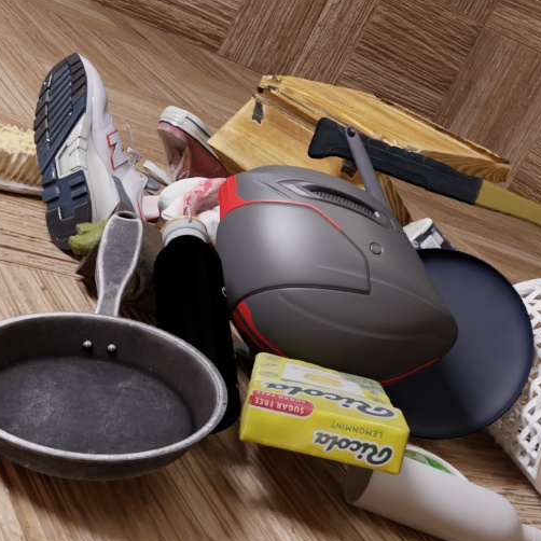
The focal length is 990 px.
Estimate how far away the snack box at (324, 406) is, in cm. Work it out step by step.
Edge pixels: (246, 397), (409, 435)
Physical size across the line of sight ≈ 13.4 cm
Apparent size = sqrt((409 - 246)^2 + (435 - 397)^2) = 167 px
Distance from the camera = focal length * physical size / apparent size = 990 * 13.4 / 167 = 79.4 cm
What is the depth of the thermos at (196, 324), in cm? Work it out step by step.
Edge pixels: (179, 217), (212, 433)
Physical size across the line of sight ≈ 18.6 cm
Apparent size = sqrt((212 - 179)^2 + (433 - 217)^2) = 219 px
Distance from the camera = focal length * physical size / apparent size = 990 * 18.6 / 219 = 84.1 cm
